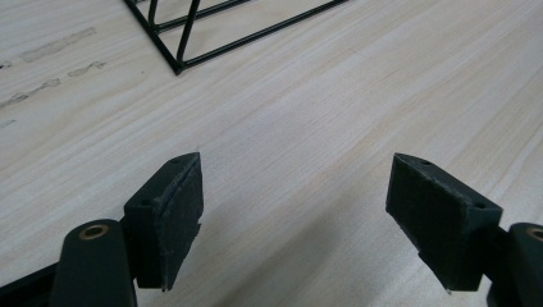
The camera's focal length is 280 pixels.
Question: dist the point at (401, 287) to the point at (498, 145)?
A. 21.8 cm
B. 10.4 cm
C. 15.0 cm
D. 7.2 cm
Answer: B. 10.4 cm

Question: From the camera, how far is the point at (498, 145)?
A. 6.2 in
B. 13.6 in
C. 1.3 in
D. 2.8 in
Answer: A. 6.2 in

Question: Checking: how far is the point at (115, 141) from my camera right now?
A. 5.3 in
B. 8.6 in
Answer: A. 5.3 in

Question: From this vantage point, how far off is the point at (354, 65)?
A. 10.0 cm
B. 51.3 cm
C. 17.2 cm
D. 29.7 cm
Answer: C. 17.2 cm

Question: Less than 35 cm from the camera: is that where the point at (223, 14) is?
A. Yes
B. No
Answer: A. Yes

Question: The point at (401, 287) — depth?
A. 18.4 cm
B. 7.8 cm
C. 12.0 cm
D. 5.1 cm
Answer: C. 12.0 cm

